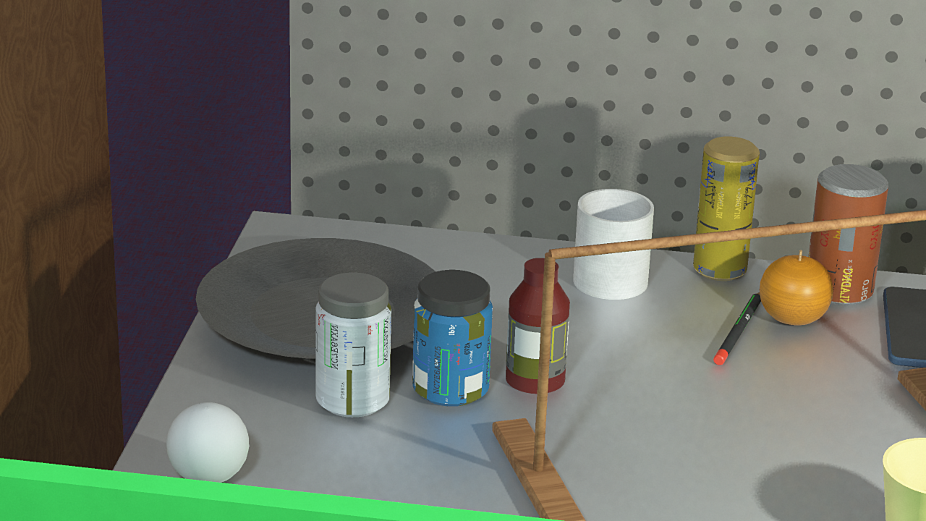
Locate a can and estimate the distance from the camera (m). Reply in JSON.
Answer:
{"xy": [725, 205], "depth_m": 2.036}

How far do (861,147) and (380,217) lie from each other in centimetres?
54.2

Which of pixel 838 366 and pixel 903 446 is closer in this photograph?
pixel 903 446

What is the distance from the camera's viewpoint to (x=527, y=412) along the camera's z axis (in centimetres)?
185.1

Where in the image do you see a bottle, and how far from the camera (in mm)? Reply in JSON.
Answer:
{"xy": [529, 331], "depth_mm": 1851}

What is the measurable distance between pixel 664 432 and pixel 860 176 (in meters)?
0.354

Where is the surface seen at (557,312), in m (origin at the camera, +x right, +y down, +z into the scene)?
(0.082, 0.045, 1.847)

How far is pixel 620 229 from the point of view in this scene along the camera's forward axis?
2.002 metres

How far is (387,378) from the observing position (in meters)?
1.834

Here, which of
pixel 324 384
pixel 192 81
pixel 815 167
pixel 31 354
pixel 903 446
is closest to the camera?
pixel 903 446

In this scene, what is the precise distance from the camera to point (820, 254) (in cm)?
202.6

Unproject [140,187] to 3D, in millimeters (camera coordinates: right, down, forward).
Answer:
(-618, -139, 4091)

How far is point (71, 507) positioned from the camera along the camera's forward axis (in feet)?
4.484

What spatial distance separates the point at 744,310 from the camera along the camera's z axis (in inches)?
78.94

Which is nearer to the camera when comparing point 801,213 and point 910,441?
point 910,441

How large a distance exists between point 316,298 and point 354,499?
67.3 centimetres

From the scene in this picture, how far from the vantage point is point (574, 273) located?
2.058m

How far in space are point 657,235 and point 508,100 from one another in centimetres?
22.6

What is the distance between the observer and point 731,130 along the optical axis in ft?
7.563
